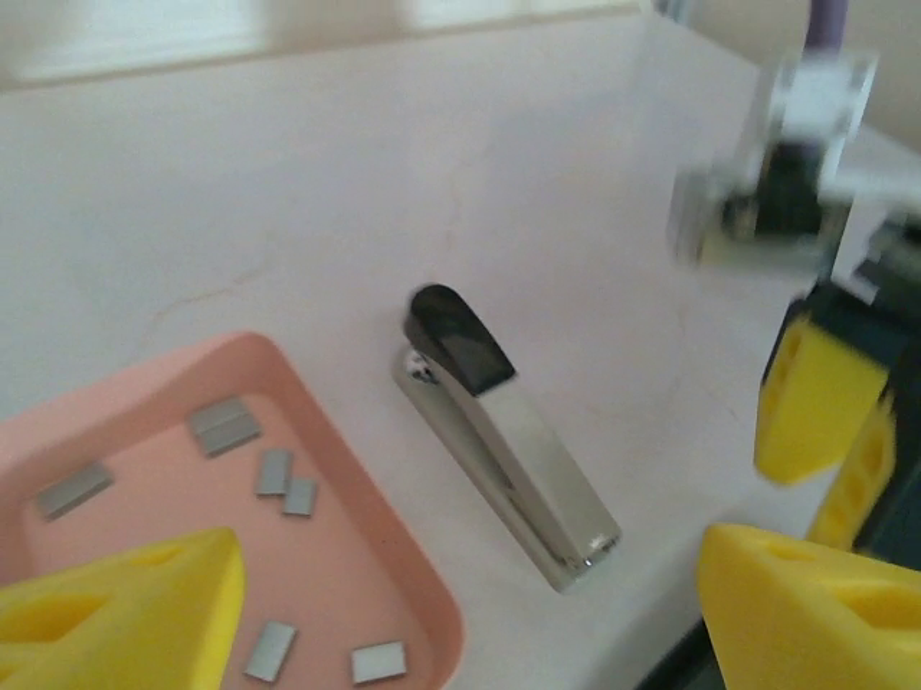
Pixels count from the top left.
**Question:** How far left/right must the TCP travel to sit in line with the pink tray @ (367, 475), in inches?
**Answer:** 1.6 left

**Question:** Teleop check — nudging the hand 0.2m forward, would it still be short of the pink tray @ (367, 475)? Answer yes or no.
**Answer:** no

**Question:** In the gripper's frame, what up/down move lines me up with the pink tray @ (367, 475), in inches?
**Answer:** 2.8 down

